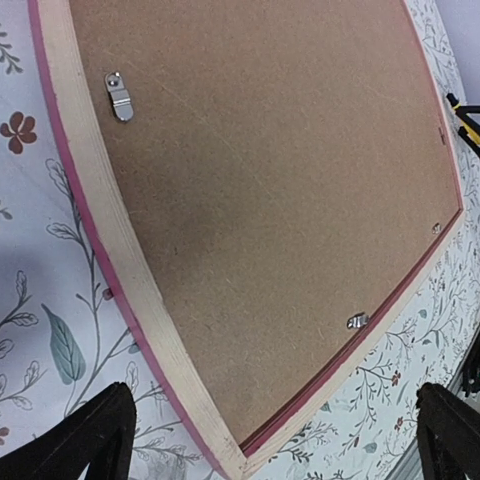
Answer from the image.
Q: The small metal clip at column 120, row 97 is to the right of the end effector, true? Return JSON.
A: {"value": false}
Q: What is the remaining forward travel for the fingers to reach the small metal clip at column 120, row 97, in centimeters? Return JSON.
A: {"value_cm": 7.5}
